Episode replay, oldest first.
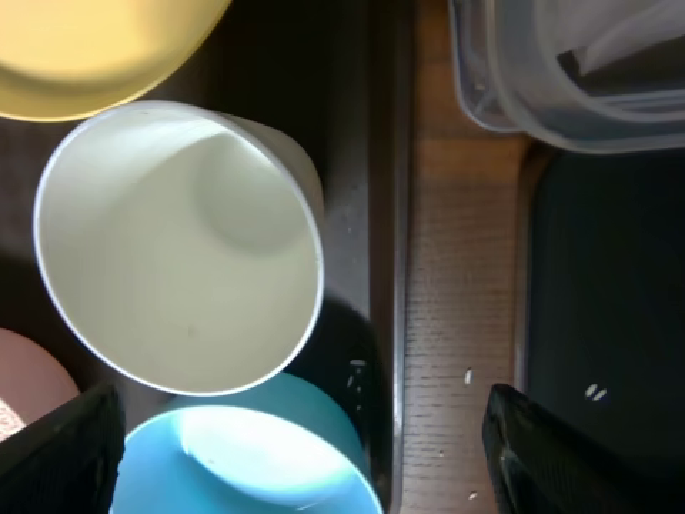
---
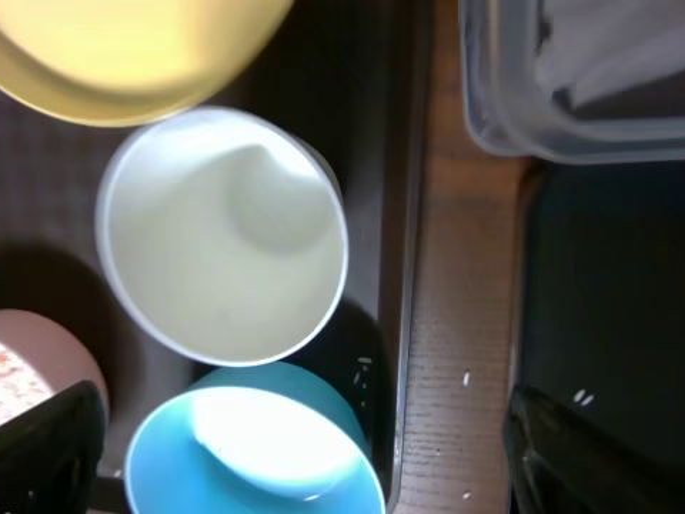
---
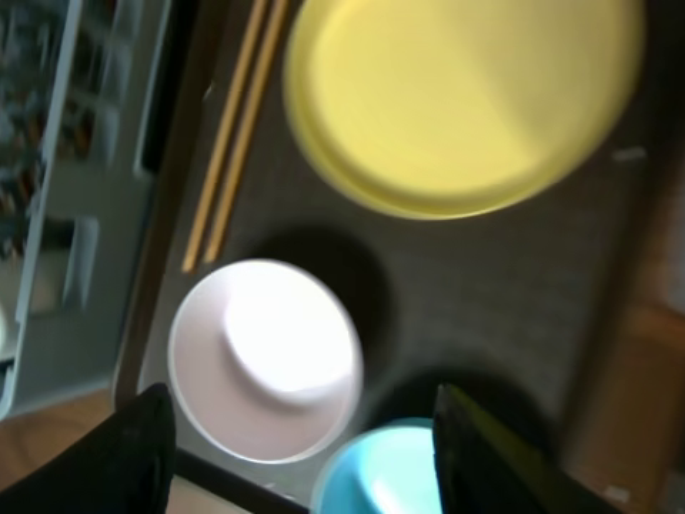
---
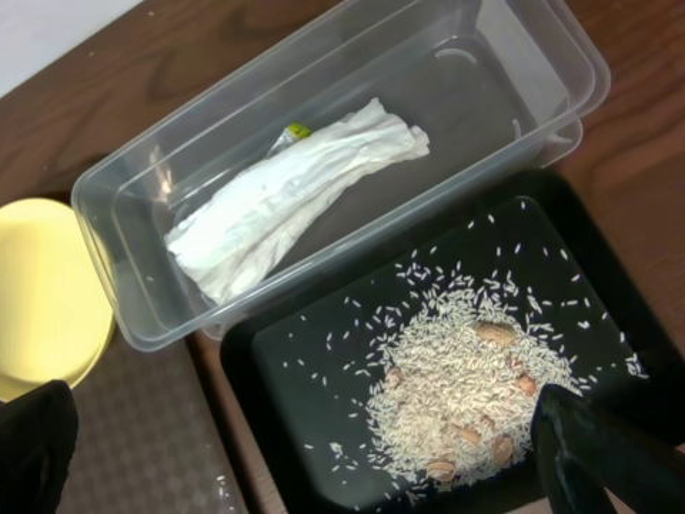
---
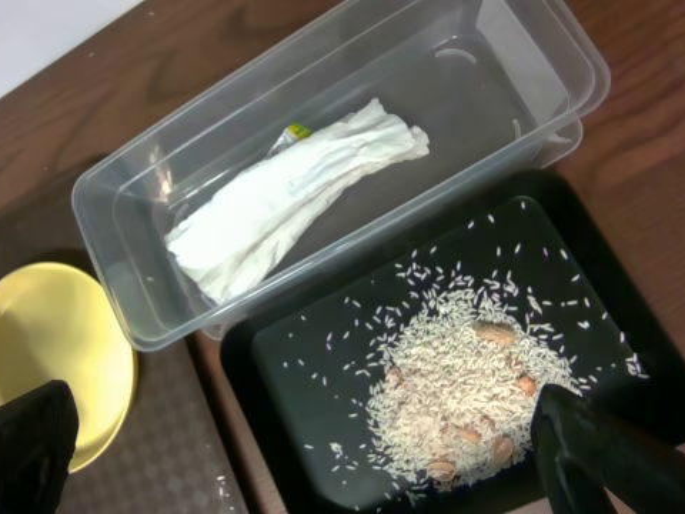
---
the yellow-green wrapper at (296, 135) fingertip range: 278 millimeters
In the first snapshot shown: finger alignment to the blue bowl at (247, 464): left by 27 millimeters; down by 127 millimeters
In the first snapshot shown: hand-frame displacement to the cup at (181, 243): left by 45 millimeters; up by 1 millimeter; forward by 92 millimeters
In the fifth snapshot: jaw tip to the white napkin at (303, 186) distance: 259 millimeters
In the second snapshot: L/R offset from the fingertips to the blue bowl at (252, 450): left by 25 millimeters
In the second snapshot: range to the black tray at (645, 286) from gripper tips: 179 millimeters
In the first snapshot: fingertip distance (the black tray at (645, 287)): 161 millimeters
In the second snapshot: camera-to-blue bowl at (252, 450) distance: 253 millimeters
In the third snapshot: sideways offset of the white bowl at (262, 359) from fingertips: left by 25 millimeters
